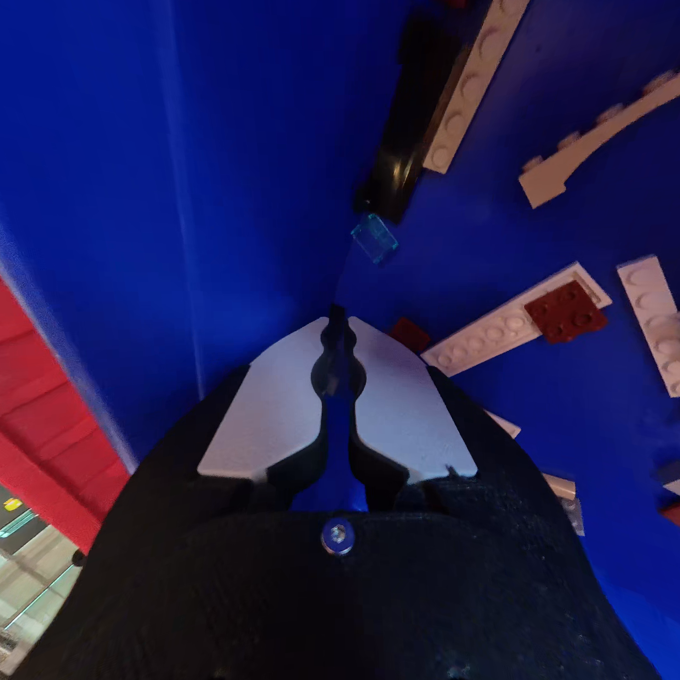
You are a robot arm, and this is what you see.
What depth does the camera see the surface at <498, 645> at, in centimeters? Around 3.9 cm
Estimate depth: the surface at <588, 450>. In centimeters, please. Around 12.0 cm
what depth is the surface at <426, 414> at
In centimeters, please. Around 7.8 cm
